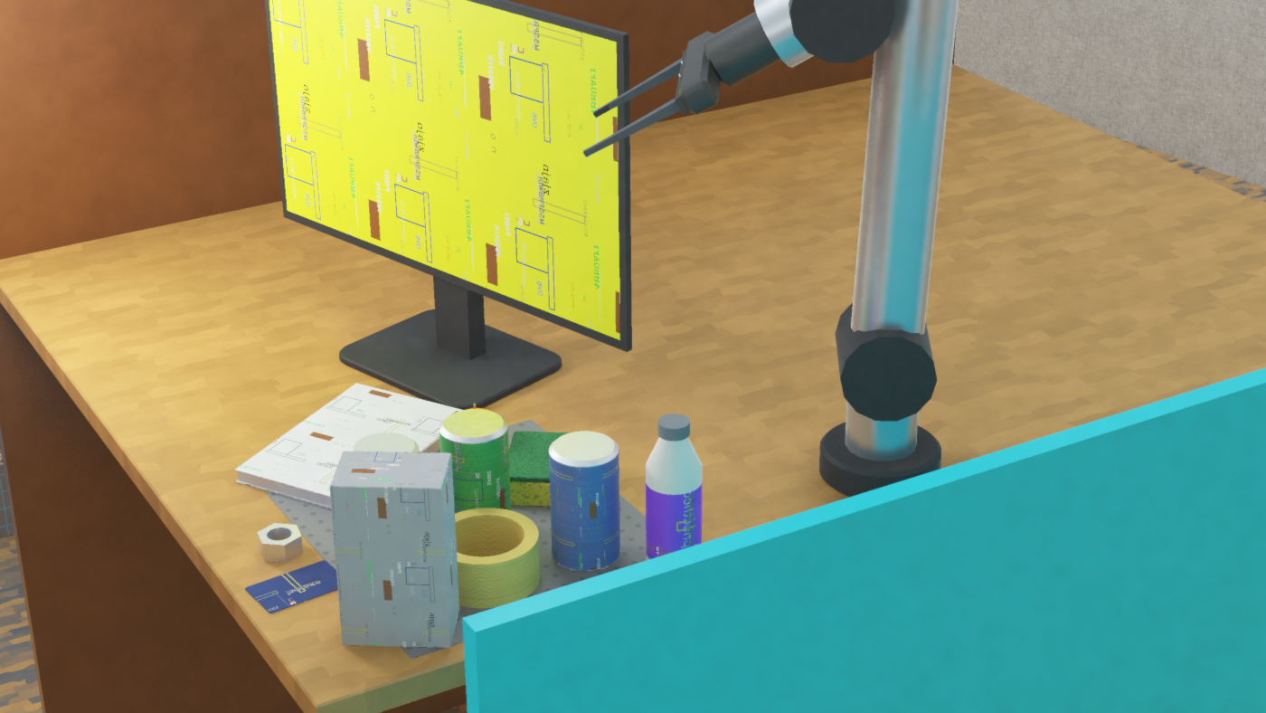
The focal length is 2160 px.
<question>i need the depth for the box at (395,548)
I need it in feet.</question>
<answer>6.3 feet</answer>
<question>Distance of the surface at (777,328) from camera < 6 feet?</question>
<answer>Nope</answer>
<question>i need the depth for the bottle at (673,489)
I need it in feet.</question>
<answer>6.6 feet</answer>
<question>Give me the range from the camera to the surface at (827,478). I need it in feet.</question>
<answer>7.2 feet</answer>
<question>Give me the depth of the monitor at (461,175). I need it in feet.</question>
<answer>7.7 feet</answer>
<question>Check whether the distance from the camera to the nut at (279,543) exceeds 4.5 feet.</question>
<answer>Yep</answer>
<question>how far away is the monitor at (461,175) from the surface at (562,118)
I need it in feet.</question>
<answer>0.6 feet</answer>
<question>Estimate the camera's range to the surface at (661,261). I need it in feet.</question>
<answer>8.9 feet</answer>
